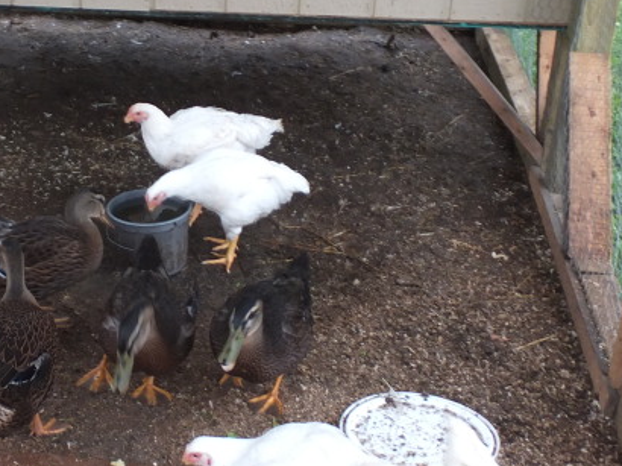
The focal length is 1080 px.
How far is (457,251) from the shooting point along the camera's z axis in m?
3.53

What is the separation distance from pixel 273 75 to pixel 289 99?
265 millimetres

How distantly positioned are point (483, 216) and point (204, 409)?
1.37 metres

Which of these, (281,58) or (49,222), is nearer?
(49,222)

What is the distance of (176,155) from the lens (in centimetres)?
350

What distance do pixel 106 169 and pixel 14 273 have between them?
113 centimetres

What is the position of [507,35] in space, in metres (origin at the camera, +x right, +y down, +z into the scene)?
(0.82, -0.84, 4.85)

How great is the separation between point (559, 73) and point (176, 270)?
1.36 meters

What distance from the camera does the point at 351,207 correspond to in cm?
379

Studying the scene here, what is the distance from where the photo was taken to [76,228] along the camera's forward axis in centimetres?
306

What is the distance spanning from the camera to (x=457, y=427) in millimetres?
2159

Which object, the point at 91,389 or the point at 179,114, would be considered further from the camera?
the point at 179,114

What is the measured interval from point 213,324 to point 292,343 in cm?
24

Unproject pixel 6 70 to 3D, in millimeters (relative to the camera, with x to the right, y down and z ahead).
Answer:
(-1316, -709, 4582)

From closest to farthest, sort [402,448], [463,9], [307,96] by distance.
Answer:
[402,448] < [463,9] < [307,96]

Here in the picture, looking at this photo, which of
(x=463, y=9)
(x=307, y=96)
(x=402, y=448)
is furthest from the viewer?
(x=307, y=96)

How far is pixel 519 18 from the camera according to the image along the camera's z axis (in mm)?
3539

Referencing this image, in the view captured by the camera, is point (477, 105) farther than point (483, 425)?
Yes

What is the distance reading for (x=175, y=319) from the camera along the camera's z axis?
2684 millimetres

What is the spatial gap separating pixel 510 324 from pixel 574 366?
240 millimetres

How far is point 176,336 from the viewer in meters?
2.69

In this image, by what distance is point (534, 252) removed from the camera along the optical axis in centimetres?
354

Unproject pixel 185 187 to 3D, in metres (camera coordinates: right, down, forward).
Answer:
(-0.37, -0.14, 3.20)
